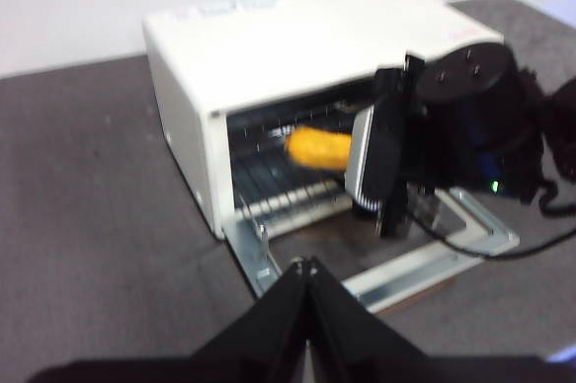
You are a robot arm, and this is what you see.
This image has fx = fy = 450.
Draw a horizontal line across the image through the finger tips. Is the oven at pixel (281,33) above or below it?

Above.

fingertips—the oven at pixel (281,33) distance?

40.8 centimeters.

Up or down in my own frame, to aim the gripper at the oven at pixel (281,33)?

Up.

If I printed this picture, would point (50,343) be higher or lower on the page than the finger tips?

Lower.

